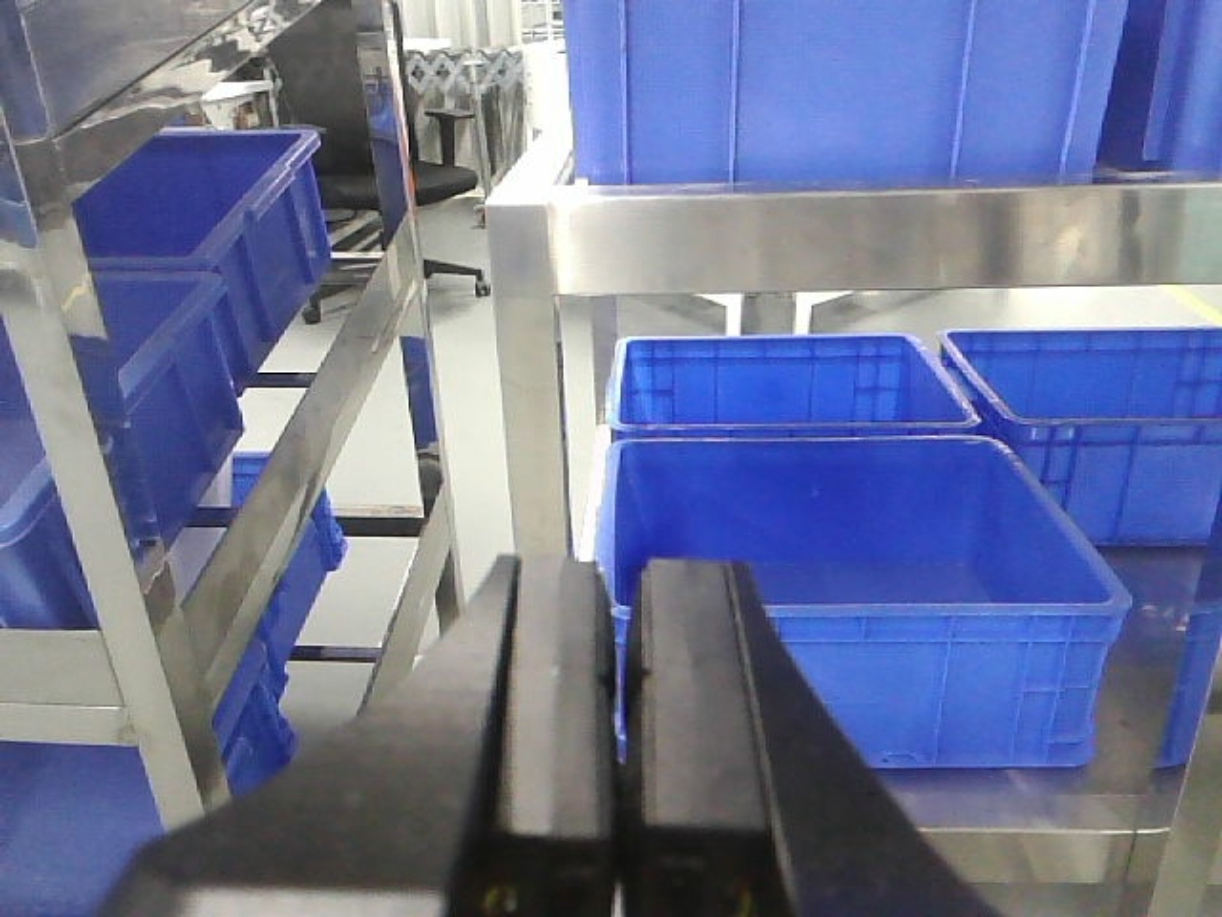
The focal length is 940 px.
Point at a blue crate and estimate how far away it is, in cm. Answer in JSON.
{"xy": [821, 383], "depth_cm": 133.2}
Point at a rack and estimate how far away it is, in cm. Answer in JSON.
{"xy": [142, 679], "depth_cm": 67.0}
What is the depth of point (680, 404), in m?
1.354
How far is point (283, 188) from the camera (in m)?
1.063
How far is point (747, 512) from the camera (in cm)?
104.1
